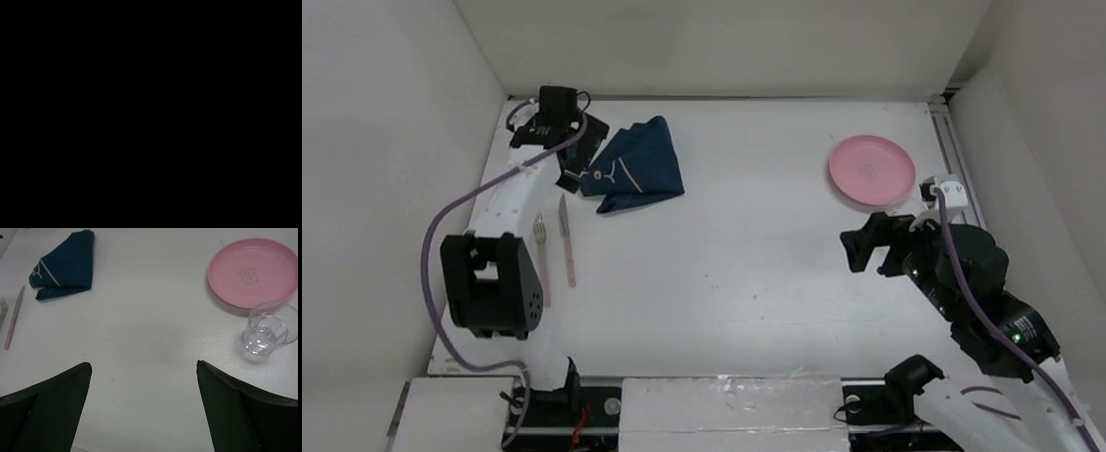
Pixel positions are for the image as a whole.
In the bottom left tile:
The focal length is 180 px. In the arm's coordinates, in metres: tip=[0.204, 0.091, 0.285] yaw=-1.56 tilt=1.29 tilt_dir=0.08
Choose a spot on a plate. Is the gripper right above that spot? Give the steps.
Plate: pixel (253, 270)
Where the gripper would land: (178, 398)
Gap right in the picture ≈ 0.205 m
Gap up in the picture ≈ 0.289 m
Picture right, in the arm's axes = (cos(yaw), sin(yaw)) = (cos(-1.56), sin(-1.56)) = (0.011, -1.000)
Picture up, in the arm's axes = (-sin(yaw), cos(yaw)) = (1.000, 0.011)
Move = gap right × picture right + gap up × picture up = 0.205 × (0.011, -1.000) + 0.289 × (1.000, 0.011) = (0.291, -0.202) m
New position = tip + move = (0.204, 0.091) + (0.291, -0.202) = (0.495, -0.111) m
Length of the move = √(0.291² + (-0.202)²) = 0.354 m
Lined up (within 0.02 m)? 0.354 ≥ 0.02, so no
